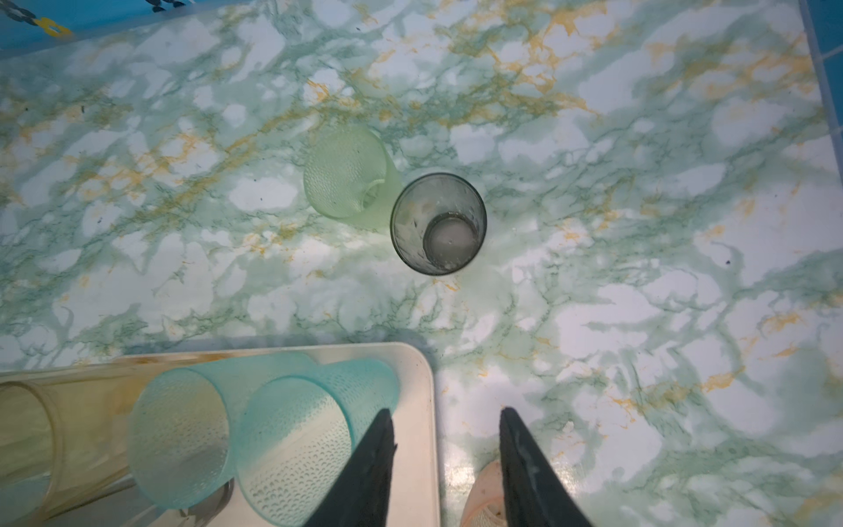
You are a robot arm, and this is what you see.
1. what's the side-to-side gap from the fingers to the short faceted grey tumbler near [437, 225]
Left by 2mm.
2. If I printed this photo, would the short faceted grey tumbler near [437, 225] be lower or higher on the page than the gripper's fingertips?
Higher.
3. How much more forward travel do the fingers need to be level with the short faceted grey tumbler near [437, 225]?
~217mm.
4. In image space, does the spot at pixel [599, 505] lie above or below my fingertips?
Below.
